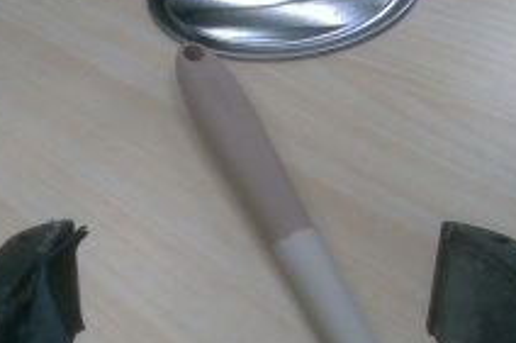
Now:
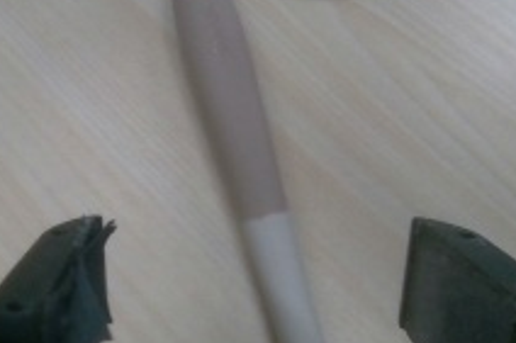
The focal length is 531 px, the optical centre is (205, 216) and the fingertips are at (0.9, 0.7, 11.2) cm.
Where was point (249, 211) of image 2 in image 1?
[276, 234]
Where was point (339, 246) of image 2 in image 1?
[372, 255]
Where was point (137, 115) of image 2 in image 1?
[163, 179]
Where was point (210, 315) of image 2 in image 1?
[258, 334]
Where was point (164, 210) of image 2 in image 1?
[199, 252]
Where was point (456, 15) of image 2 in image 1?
[432, 49]
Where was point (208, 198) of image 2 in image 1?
[237, 233]
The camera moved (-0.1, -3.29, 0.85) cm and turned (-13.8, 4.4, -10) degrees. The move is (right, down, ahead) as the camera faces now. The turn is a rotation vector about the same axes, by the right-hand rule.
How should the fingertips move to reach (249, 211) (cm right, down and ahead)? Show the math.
In image 1: (276, 234)
Lens distortion: small
With the camera's turn undone = (276, 234) rotated by (13.8, -4.4, 10) degrees = (243, 114)
Shift in y = 114 - 211 = -97 px
Pixels from centre = 114 - 216 = -102 px
Depth = (focal length * move down - pixels from centre * move ahead) / shift = (531 * (-3.29) - (-102) * 0.85) / (-97) = (-1746.99 - (-86.7)) / (-97) = -1660.29 / (-97) = 17.1 cm
Right of the camera = (x - centre x) * depth / focal length = (249 - 205) * 17.1 / 531 = 1.4 cm
Down from the camera = (y - centre y) * depth / focal length = (211 - 216) * 17.1 / 531 = -0.2 cm
Offset = (right, down, depth) - fingertips = (1.4, -0.2, 17.1) - (0.9, 0.7, 11.2) = (0.5, -0.9, 5.9) cm
Is that point where the fingertips would close? no
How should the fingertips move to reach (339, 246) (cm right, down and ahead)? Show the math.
In image 1: (372, 255)
Lens distortion: small
With the camera's turn undone = (372, 255) rotated by (13.8, -4.4, 10) degrees = (331, 152)
Shift in y = 152 - 246 = -94 px
Pixels from centre = 152 - 216 = -64 px
Depth = (focal length * move down - pixels from centre * move ahead) / shift = (531 * (-3.29) - (-64) * 0.85) / (-94) = (-1746.99 - (-54.4)) / (-94) = -1692.59 / (-94) = 18.0 cm
Right of the camera = (x - centre x) * depth / focal length = (339 - 205) * 18.0 / 531 = 4.5 cm
Down from the camera = (y - centre y) * depth / focal length = (246 - 216) * 18.0 / 531 = 1.0 cm
Offset = (right, down, depth) - fingertips = (4.5, 1.0, 18.0) - (0.9, 0.7, 11.2) = (3.6, 0.3, 6.8) cm
Is that point where the fingertips would close? no
